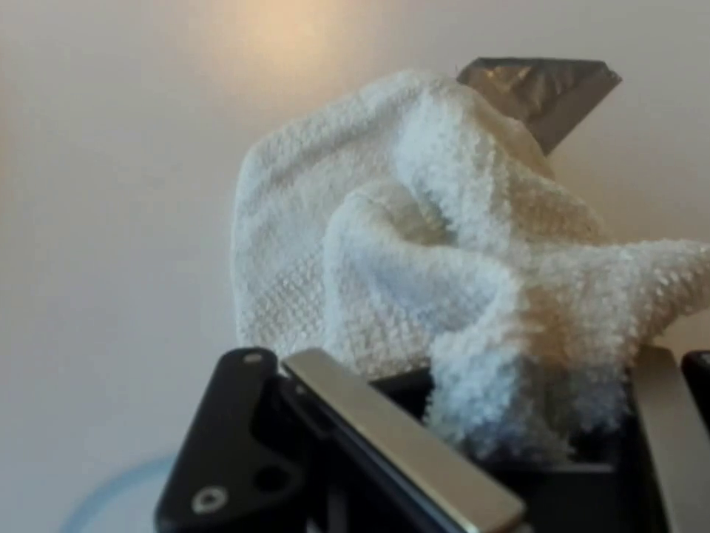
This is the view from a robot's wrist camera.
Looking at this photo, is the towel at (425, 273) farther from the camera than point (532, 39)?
no
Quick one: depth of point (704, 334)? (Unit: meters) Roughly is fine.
about 0.21 meters
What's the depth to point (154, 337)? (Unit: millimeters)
about 219 millimeters
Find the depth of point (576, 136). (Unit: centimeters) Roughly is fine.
about 20 centimeters
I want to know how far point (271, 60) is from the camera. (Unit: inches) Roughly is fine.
about 8 inches
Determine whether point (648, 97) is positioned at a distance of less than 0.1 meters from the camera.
no
